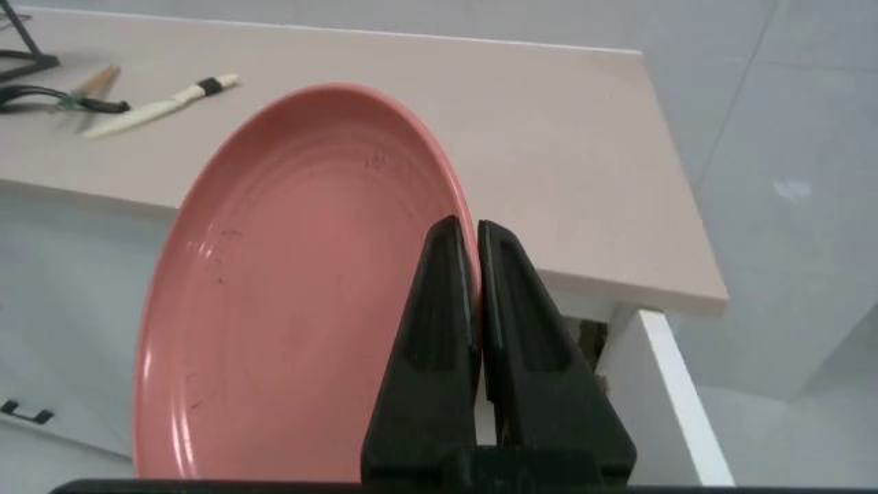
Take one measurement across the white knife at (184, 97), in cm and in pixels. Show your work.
Actual span ≈ 20.2 cm
Edge pixels: (86, 137), (238, 76)
Span in the image = √((238 - 86)² + (137 - 76)²) = 164 px
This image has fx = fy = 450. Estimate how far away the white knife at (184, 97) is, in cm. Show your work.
Depth = focal length · actual span / span in the image = 450 · 20.2 / 164 = 55.4 cm
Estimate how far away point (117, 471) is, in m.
0.96
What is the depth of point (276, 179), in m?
0.20
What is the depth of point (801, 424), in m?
1.04
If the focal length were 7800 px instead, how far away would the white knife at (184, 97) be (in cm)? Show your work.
Depth = focal length · actual span / span in the image = 7800 · 20.2 / 164 = 960.7 cm
